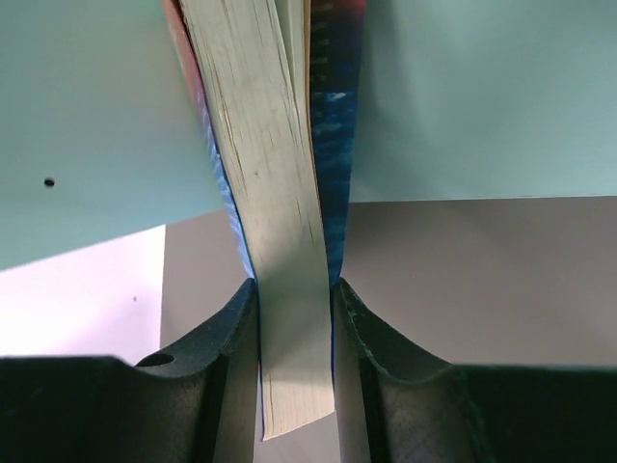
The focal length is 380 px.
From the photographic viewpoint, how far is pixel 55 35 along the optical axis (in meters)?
0.209

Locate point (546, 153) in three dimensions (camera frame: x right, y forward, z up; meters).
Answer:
(0.079, 0.124, 0.027)

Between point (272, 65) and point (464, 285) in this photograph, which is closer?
point (272, 65)

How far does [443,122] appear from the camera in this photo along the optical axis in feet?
0.483

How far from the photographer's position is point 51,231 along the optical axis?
21.0cm

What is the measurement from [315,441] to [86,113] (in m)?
0.334

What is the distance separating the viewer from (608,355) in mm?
148

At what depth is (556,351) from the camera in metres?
0.163

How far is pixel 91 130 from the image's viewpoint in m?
0.221

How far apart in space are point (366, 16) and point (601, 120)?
0.317 ft

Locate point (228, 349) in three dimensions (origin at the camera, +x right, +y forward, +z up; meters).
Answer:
(-0.017, 0.080, -0.024)

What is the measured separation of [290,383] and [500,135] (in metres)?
0.114

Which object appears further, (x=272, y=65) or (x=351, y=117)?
(x=351, y=117)

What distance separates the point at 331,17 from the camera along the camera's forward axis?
0.419 ft

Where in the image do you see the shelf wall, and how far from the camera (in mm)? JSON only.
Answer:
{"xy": [472, 96], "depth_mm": 136}

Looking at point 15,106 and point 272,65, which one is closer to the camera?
point 272,65

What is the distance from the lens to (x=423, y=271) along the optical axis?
0.673 feet

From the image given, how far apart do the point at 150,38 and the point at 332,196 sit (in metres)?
0.189
